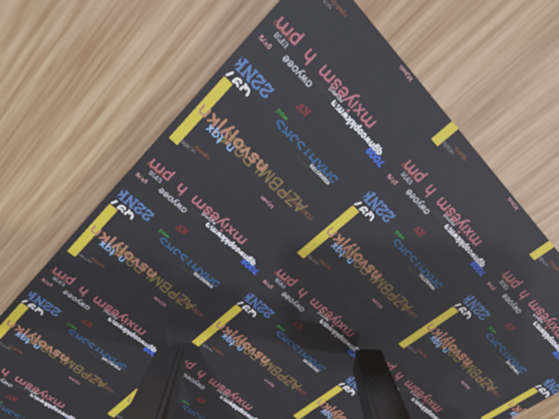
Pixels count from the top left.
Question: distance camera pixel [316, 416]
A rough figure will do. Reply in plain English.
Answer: I'd say 0.15 m.

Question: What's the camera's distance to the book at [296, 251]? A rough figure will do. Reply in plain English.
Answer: I'd estimate 0.12 m.

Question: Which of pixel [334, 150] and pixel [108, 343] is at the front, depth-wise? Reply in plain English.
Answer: pixel [334, 150]

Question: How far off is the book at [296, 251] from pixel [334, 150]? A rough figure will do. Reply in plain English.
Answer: Just about 0.03 m.

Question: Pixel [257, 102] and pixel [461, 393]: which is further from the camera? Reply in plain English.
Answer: Pixel [461, 393] is the farther one.

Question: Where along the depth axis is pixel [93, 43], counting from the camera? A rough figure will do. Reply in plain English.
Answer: Close to 0.11 m.

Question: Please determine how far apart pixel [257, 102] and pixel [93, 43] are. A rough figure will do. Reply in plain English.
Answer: Looks like 0.05 m.

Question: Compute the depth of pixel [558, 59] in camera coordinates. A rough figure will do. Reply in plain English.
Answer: I'd say 0.11 m.

